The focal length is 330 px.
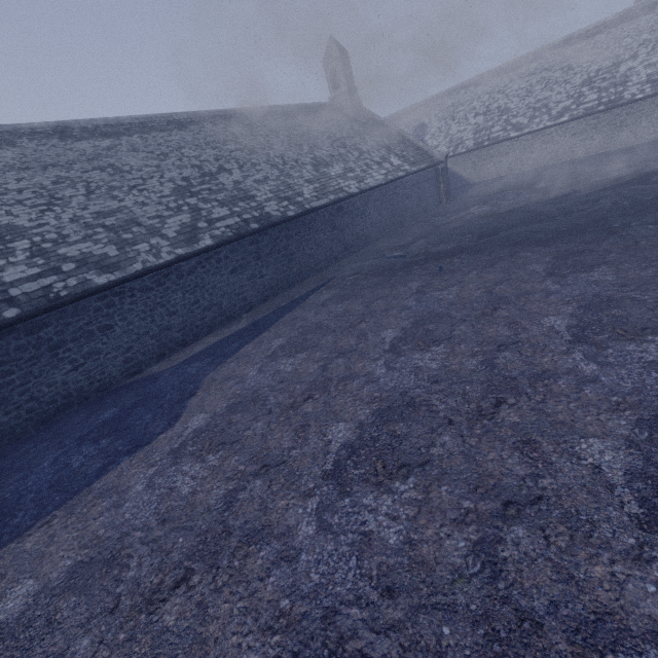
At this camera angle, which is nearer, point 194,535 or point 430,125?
point 194,535

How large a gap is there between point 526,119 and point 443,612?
116 ft

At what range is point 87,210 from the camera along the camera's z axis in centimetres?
1123

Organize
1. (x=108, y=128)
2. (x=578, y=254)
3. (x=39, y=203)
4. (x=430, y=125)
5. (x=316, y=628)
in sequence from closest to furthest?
1. (x=316, y=628)
2. (x=578, y=254)
3. (x=39, y=203)
4. (x=108, y=128)
5. (x=430, y=125)

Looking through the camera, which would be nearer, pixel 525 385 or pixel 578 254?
pixel 525 385

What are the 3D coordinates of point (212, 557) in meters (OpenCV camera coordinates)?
(-1.40, 2.75, 3.96)

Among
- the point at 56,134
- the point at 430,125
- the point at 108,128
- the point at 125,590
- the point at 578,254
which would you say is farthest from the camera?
the point at 430,125

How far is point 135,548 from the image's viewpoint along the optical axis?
4.41m

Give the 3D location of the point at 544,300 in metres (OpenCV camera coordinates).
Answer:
(4.72, -0.62, 7.21)

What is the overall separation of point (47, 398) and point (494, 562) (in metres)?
10.9

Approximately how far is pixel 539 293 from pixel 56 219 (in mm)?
14182

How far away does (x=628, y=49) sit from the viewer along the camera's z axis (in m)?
24.0

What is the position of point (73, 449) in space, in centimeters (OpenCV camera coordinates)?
(-568, 268, 731)

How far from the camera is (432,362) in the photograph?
6.33 m

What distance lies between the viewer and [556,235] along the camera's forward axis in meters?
10.8

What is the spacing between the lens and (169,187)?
13188 millimetres

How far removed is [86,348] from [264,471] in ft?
25.1

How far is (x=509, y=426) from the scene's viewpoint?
4.44 metres

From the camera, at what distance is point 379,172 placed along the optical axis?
19.7 meters

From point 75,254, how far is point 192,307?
3616mm

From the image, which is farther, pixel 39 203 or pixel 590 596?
pixel 39 203

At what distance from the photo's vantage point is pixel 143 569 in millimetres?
4094

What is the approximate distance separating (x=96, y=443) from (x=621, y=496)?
356 inches
